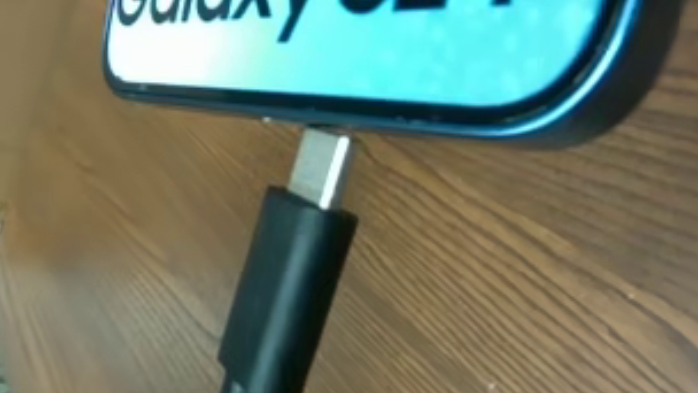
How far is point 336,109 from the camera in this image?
68 mm

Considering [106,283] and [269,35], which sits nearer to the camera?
[269,35]

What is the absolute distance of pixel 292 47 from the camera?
0.241 feet

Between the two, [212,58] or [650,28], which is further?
[212,58]

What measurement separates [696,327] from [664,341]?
0.039 ft

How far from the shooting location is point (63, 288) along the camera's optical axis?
2.163ft

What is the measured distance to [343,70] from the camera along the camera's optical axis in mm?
68

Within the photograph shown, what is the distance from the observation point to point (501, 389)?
331 millimetres

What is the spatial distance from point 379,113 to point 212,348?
0.440m

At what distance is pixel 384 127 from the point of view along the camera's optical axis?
0.216 feet

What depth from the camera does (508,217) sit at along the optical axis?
1.141 ft

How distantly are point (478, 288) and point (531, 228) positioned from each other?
0.036 meters

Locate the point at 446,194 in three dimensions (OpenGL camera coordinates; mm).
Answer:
(45, 1, -374)

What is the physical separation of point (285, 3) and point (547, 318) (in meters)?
0.274

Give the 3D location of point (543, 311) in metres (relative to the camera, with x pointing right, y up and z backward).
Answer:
(0.080, -0.049, -0.327)

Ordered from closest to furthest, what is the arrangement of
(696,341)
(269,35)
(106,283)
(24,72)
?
(269,35), (696,341), (106,283), (24,72)

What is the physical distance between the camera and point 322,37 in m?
0.071

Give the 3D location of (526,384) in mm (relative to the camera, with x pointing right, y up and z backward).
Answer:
(73, -80, -324)

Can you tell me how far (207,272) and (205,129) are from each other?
0.107 metres

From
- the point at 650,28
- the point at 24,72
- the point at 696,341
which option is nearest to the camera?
the point at 650,28

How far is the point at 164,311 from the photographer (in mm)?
530

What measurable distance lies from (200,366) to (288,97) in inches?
17.33
